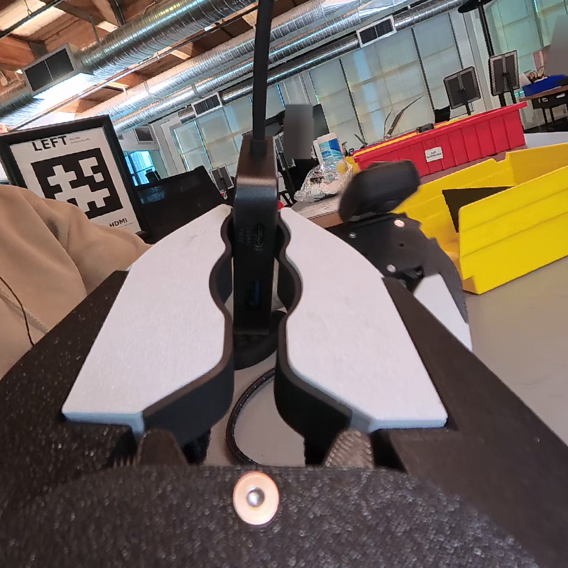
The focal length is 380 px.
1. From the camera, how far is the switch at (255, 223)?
109 mm
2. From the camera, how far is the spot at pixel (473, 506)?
59 mm
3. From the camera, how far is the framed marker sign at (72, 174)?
782 mm
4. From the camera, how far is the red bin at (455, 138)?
942 mm
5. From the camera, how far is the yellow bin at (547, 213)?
424 mm
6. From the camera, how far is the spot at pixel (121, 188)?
858 mm
